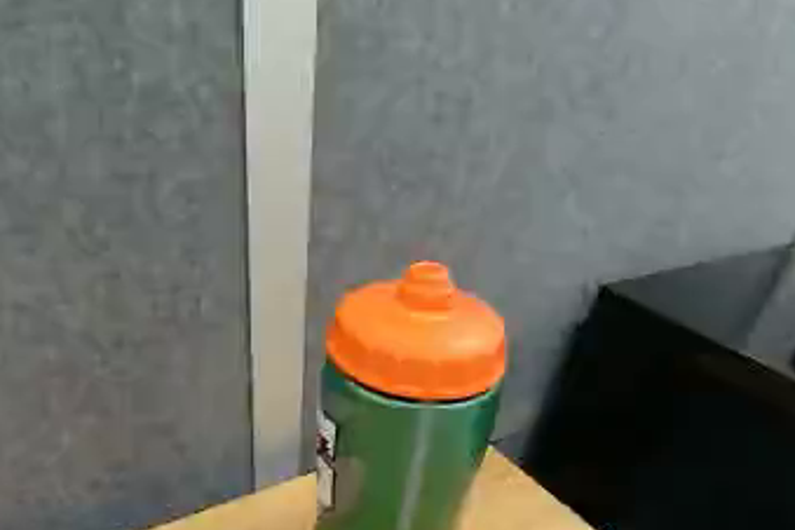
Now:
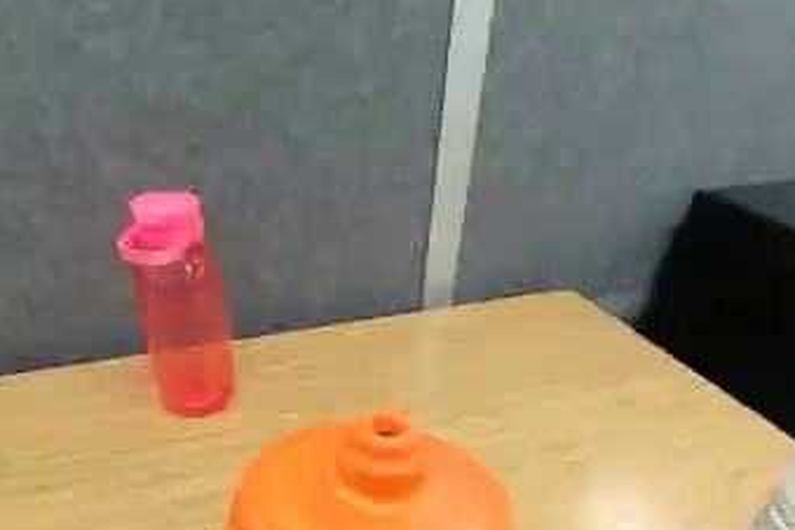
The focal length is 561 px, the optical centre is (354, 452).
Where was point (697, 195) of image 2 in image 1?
[601, 292]
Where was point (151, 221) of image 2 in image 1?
out of view
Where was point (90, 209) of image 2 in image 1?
out of view
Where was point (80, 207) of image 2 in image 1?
out of view
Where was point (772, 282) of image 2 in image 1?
[703, 409]
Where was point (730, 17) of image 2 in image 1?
[635, 67]
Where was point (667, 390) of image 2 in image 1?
out of view
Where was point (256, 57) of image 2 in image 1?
out of view
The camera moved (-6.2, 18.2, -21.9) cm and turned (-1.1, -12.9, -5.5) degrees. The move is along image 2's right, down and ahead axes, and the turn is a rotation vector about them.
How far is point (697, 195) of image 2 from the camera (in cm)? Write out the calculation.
Same point in image 1: (601, 292)
Lens distortion: small
Without the rotation = (601, 292) rotated by (1.1, 12.9, 5.5) degrees = (792, 291)
Shift in y = 291 - 195 = 96 px
Pixels from centre = 291 - 452 = -161 px
Depth = (focal length · move down - pixels from centre · move ahead) / shift = (561 · 18.2 - (-161) · (-21.9)) / 96 = (10210.2 - 3525.9) / 96 = 6684.3 / 96 = 69.6 cm
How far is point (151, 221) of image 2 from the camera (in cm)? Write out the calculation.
Same point in image 1: out of view, so can't triangulate
Estimated depth ≈ 38.4 cm
